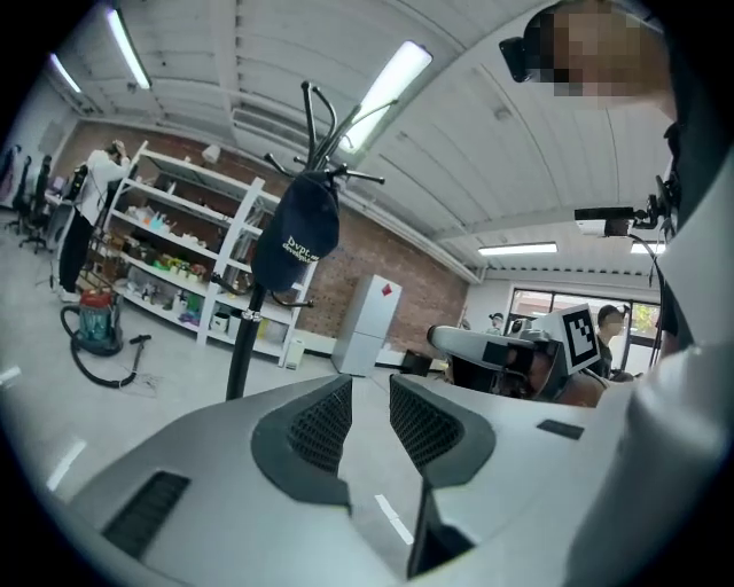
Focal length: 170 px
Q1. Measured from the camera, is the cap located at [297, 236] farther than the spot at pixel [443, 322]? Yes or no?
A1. no

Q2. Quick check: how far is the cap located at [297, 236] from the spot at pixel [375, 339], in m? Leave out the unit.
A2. 2.310

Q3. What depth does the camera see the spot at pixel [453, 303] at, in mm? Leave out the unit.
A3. 4085

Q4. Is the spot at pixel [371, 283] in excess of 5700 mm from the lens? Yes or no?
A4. no

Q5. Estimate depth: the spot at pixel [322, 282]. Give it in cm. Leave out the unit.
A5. 265.1

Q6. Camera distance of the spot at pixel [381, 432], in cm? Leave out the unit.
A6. 136.8

